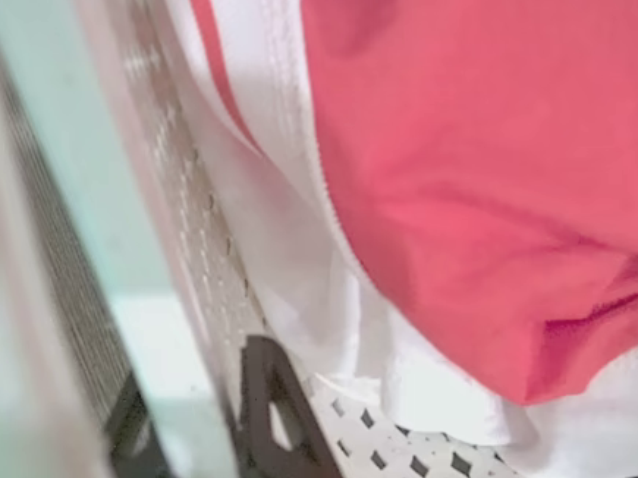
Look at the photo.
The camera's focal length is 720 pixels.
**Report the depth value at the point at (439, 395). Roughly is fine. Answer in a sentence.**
The depth is 175mm.

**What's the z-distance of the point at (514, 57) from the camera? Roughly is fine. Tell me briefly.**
Close to 145mm.

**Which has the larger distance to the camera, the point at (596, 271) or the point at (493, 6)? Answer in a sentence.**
My answer is the point at (596, 271).

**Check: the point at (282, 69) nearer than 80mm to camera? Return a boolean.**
False

